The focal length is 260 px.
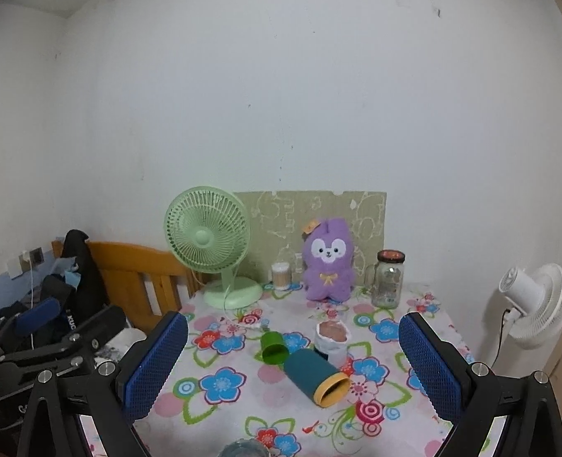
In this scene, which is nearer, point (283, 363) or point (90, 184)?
point (283, 363)

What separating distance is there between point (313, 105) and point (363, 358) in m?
0.64

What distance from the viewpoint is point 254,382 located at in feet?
1.28

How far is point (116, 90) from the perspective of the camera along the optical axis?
2.397 ft

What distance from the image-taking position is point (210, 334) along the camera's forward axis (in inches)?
21.10

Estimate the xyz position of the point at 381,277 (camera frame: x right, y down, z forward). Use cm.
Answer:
(24.8, 11.9, 59.0)

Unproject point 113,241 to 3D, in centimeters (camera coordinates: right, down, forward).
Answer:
(-68.9, 4.3, 88.4)

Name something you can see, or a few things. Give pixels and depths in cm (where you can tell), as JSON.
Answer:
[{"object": "green desk fan", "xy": [212, 248], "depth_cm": 56.9}, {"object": "small white pot", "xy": [330, 344], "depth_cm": 39.4}, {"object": "white floor fan", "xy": [535, 306]}, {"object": "purple plush toy", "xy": [328, 264], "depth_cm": 64.6}, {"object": "small green cup", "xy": [274, 348], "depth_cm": 45.9}, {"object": "glass jar", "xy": [388, 279]}]

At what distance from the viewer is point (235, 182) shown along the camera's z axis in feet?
2.44

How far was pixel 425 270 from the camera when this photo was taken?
693 mm

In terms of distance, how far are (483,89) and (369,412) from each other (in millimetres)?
909

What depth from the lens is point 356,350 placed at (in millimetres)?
458

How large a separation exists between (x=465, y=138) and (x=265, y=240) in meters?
0.69

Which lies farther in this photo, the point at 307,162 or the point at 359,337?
the point at 307,162

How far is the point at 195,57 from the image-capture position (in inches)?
26.13

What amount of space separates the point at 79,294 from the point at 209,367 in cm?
70.6

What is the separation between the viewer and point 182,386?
37.3cm

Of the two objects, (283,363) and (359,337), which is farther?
(359,337)
